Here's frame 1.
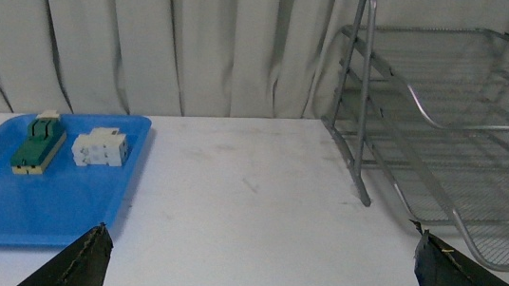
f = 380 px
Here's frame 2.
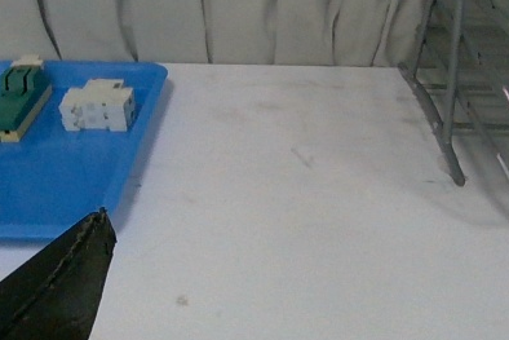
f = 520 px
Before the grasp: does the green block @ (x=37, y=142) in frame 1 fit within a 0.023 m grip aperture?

no

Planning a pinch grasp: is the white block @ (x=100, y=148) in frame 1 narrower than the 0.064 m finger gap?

no

